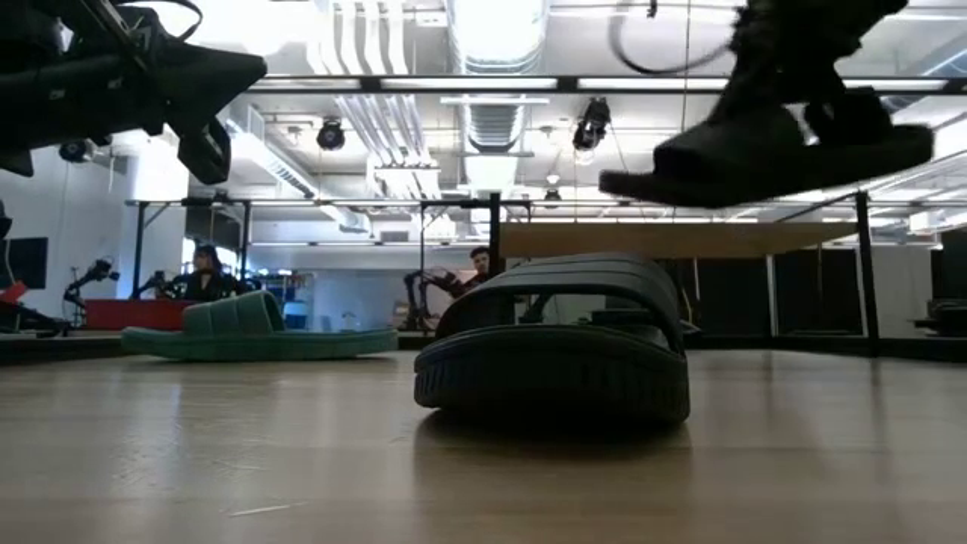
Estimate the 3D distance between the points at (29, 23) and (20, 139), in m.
0.09
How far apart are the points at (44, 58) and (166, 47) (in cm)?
10.6
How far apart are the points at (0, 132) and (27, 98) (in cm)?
3.6
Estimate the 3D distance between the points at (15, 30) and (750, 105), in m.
0.56
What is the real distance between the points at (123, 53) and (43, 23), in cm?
9.7
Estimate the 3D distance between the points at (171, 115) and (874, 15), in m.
0.54
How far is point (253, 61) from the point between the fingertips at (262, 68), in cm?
0.8
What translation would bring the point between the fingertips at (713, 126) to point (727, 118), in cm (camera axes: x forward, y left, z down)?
-0.3, -0.9, -0.5
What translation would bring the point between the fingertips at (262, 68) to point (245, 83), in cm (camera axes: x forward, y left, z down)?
-0.3, 1.2, 1.3
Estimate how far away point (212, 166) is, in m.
0.44
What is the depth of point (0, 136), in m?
0.37
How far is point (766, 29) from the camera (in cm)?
36.3
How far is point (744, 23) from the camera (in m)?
0.44
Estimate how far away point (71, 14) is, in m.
0.31
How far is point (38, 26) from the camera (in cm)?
38.3
